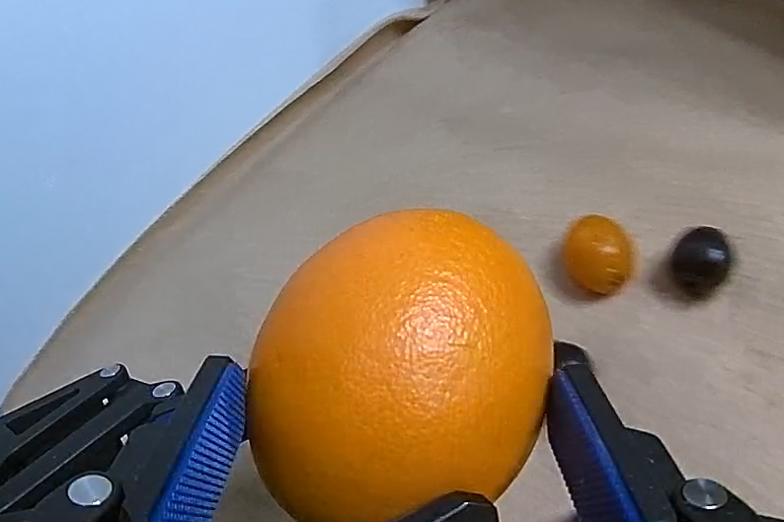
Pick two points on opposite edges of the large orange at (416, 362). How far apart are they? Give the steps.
Physical size ≈ 6.2 cm
Edge pixels: (249, 409), (550, 325)
Size in the image = √((550 − 249)² + (409 − 325)²) = 313 px
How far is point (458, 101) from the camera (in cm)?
29.3
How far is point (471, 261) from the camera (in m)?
0.12
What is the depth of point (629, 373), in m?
0.18
